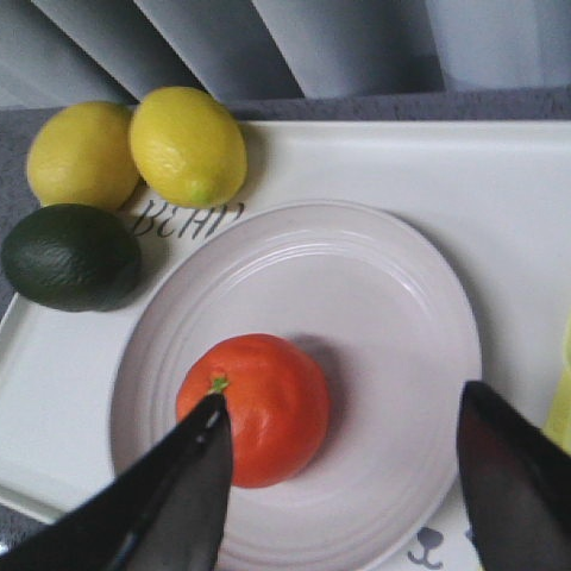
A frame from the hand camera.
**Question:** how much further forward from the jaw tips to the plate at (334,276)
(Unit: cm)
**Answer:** That'd be 21.0cm.

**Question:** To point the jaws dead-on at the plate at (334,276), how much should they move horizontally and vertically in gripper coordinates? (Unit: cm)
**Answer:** Move the gripper 0.7cm left and 4.7cm down.

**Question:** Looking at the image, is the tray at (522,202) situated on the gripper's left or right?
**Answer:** Right, that's it.

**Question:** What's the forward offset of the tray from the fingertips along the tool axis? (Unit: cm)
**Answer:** That'd be 20.4cm.

